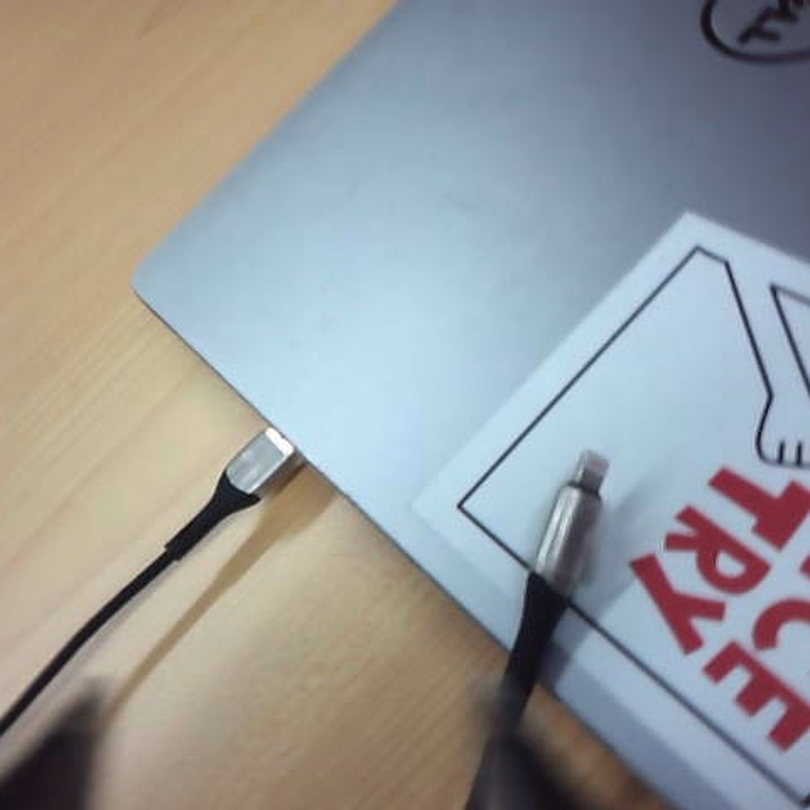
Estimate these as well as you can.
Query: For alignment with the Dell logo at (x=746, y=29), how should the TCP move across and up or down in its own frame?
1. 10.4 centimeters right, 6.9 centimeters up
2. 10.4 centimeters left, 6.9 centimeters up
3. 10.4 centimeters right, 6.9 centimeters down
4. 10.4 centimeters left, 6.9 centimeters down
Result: 1. 10.4 centimeters right, 6.9 centimeters up
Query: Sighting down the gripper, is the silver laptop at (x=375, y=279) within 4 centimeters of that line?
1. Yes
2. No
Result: 1. Yes
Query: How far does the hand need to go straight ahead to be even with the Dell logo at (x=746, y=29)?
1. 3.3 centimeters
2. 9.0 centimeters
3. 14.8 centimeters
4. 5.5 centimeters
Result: 3. 14.8 centimeters
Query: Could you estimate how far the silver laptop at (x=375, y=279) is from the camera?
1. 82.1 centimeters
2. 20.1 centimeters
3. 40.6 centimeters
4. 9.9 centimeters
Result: 2. 20.1 centimeters
